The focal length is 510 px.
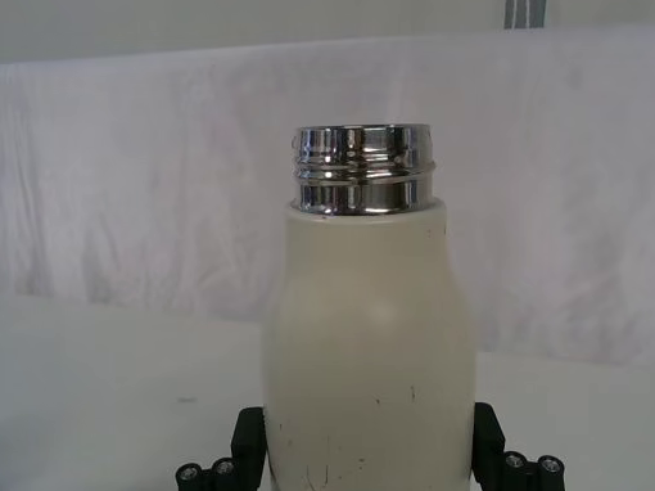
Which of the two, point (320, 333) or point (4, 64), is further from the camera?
point (4, 64)

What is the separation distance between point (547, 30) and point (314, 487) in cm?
48.8

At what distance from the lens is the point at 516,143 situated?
0.505 m

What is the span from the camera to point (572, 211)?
50.3cm

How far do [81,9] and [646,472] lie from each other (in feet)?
3.507

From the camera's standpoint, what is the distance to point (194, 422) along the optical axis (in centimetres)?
39.6

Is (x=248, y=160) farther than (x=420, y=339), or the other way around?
(x=248, y=160)

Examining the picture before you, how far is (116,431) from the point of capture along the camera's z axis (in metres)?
0.389

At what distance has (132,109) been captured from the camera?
0.650 metres

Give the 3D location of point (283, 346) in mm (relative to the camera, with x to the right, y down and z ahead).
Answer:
(-13, 30, 151)

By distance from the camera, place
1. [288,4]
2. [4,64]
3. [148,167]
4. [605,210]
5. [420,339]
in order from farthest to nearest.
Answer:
[288,4] → [4,64] → [148,167] → [605,210] → [420,339]

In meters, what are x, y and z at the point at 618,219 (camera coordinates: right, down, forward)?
(0.290, -0.026, 0.491)

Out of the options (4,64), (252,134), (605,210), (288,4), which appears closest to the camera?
(605,210)

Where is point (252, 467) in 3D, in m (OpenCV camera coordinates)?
(-0.023, 0.067, 0.152)

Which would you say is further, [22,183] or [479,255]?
[22,183]

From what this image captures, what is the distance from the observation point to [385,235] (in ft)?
0.470

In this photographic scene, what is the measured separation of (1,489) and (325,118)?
17.04 inches

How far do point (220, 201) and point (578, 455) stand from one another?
47.1 centimetres

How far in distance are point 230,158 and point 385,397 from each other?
51.5cm

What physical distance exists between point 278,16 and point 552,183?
1.732 ft

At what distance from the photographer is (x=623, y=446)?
1.128ft

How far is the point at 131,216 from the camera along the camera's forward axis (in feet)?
2.256

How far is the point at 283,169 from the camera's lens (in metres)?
0.594
